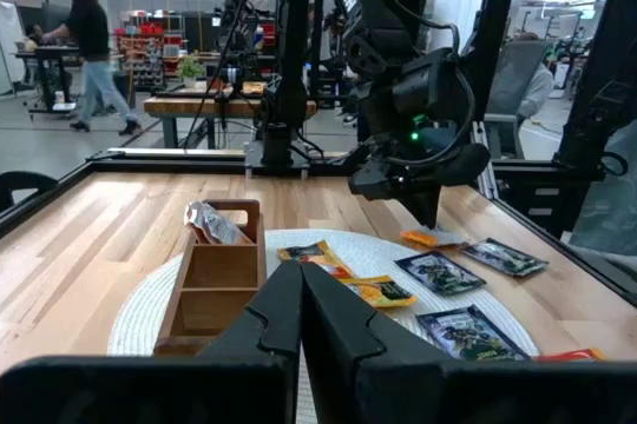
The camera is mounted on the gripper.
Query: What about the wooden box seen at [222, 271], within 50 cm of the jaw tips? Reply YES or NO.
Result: YES
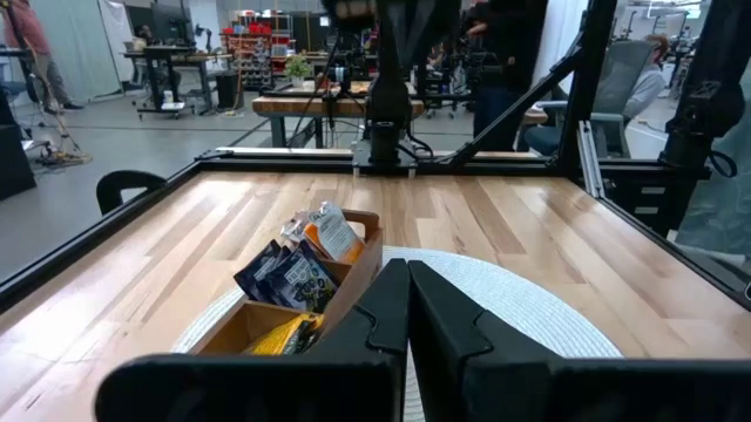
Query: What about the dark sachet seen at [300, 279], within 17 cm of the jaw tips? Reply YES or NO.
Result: NO
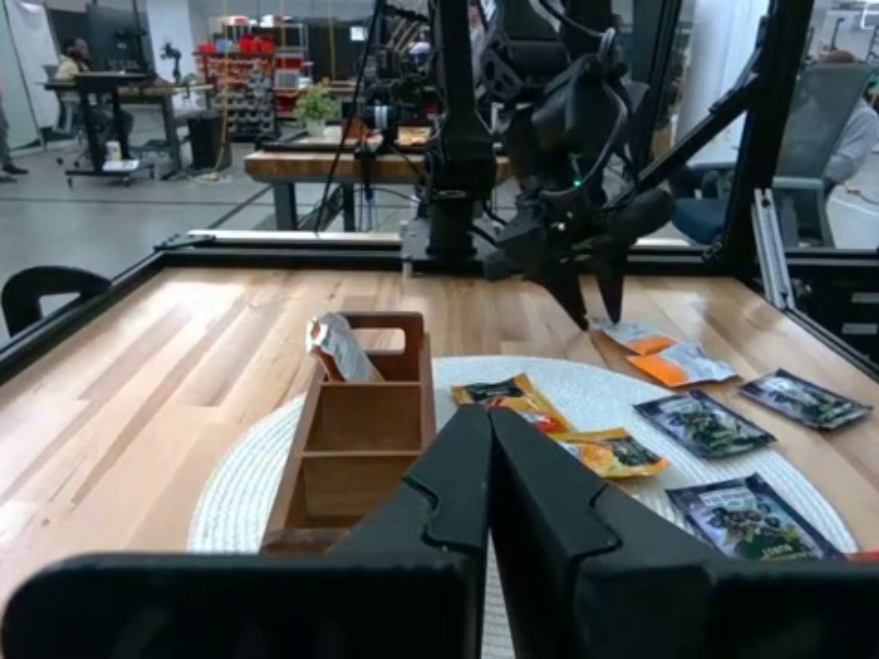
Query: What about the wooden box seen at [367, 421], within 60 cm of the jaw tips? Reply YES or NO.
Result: YES
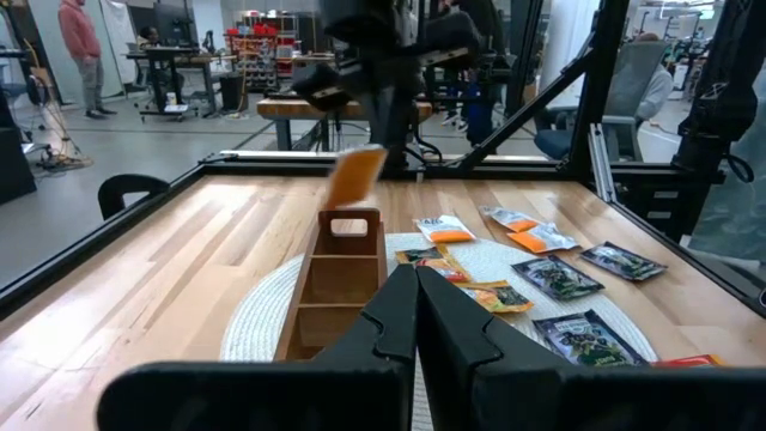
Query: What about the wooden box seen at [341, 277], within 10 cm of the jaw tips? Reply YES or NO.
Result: NO
